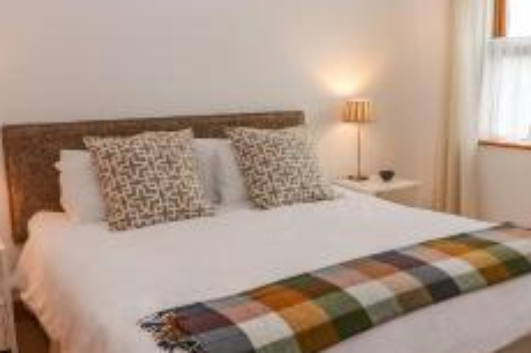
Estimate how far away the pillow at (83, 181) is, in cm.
299.6
